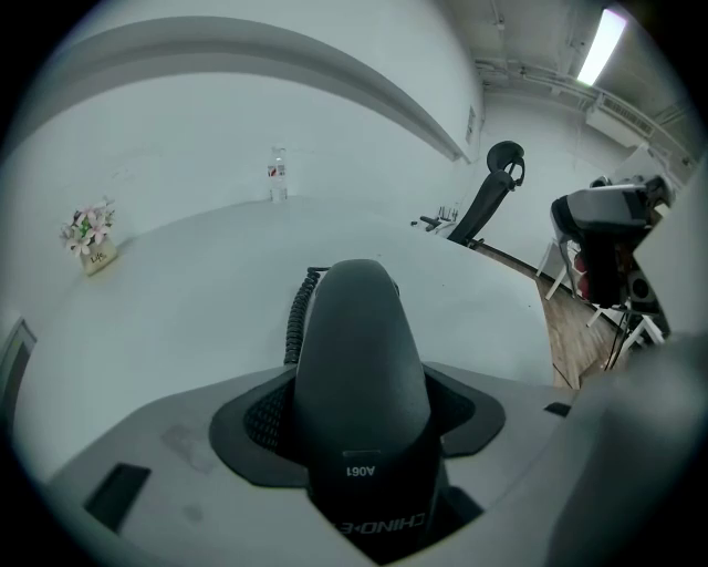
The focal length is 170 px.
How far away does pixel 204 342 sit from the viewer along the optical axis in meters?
0.118

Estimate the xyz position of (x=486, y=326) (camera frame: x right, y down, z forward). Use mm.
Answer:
(153, 51, 163)

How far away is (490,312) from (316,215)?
0.463 meters

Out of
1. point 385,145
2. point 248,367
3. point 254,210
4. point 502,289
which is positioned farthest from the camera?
point 385,145

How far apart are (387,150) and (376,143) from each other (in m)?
0.141

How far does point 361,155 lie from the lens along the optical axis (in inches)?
36.08

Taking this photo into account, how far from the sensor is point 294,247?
27.9cm

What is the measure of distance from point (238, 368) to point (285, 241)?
0.240 m

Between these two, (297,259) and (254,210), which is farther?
(254,210)

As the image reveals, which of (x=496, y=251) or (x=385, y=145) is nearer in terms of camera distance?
(x=385, y=145)

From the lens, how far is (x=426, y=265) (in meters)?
0.269

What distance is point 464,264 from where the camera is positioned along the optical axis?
0.291m

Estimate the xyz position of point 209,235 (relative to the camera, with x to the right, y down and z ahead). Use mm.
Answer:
(-342, -112, 312)

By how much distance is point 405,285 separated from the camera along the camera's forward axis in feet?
0.707

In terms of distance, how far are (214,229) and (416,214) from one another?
1906 mm

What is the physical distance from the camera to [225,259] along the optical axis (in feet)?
0.759

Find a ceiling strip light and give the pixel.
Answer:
[603, 44]

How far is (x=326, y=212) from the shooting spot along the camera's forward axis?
50.0 cm
